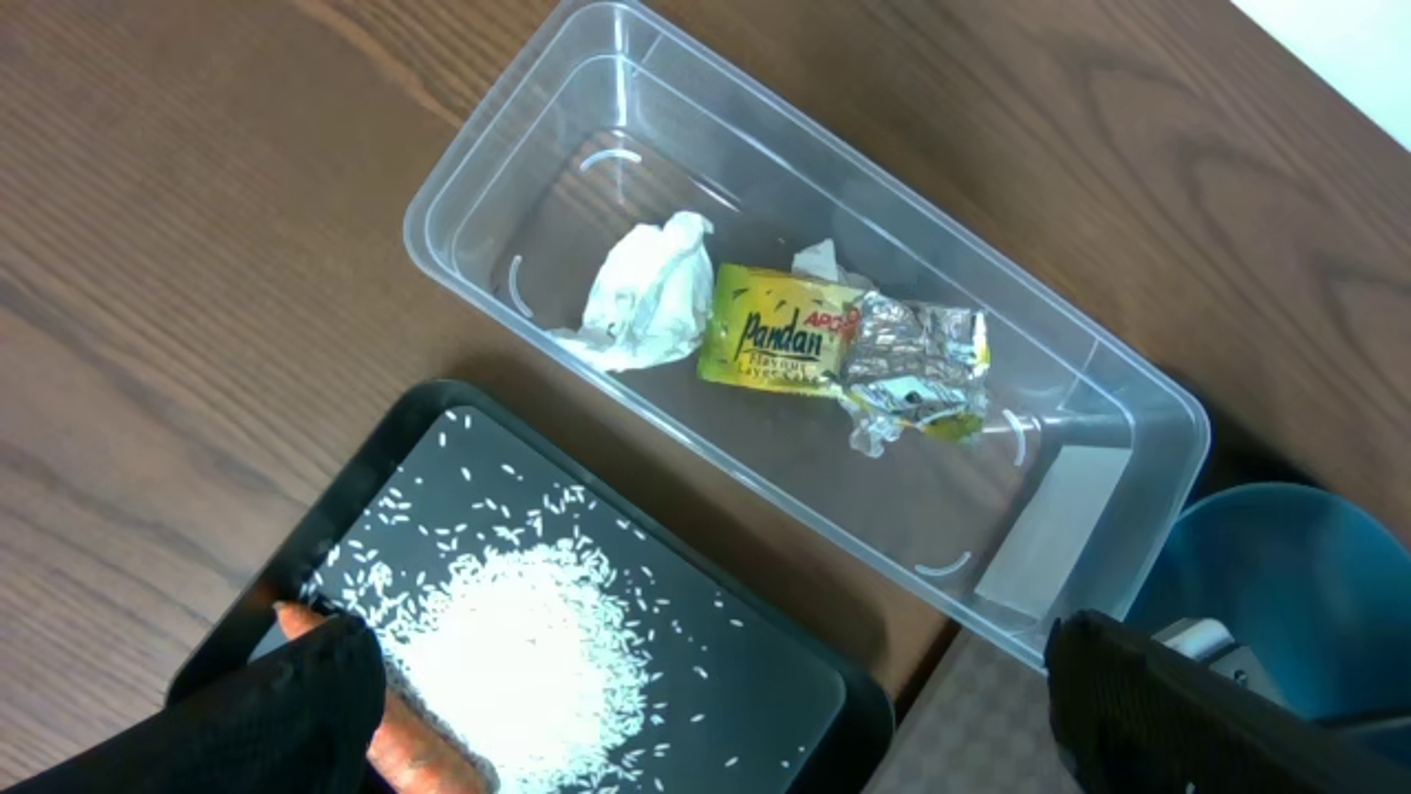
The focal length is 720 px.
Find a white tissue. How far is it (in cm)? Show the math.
Pixel: (649, 296)
Opposite edges: (605, 262), (701, 331)
Span in pixels = √((701 − 605)² + (331 − 262)²) = 118 px
Real span ≈ 5.5 cm
Distance = focal length × real span / span in pixels = 720 × 5.5 / 118 = 33.6 cm
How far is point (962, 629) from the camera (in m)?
0.376
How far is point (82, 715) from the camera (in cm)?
31.7
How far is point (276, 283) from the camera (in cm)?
34.0
